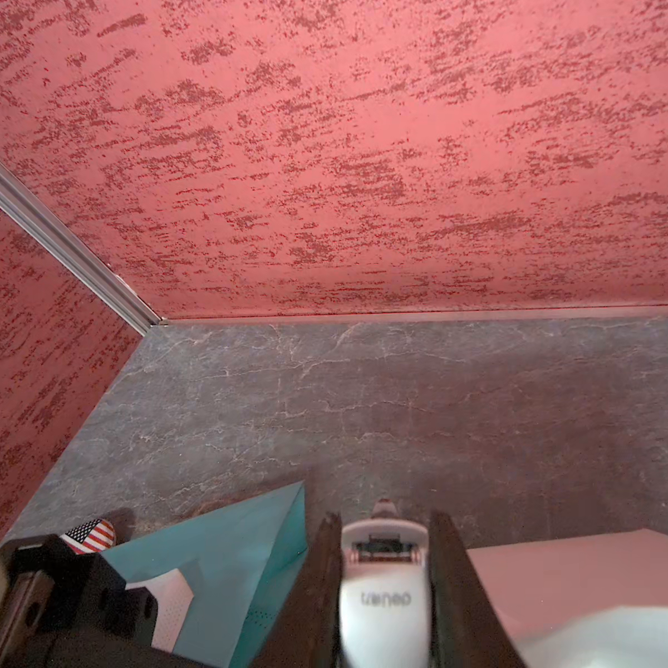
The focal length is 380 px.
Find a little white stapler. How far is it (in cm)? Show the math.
Position in the image: (383, 590)
Opposite edges: (342, 585), (429, 585)
Apparent size = 429 - 342 = 87 px
Physical size: about 1.6 cm
Distance from the camera = focal length * physical size / apparent size = 380 * 1.6 / 87 = 7.0 cm
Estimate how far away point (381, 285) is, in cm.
53.7
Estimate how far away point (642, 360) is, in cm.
40.2
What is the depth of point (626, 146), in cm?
32.6
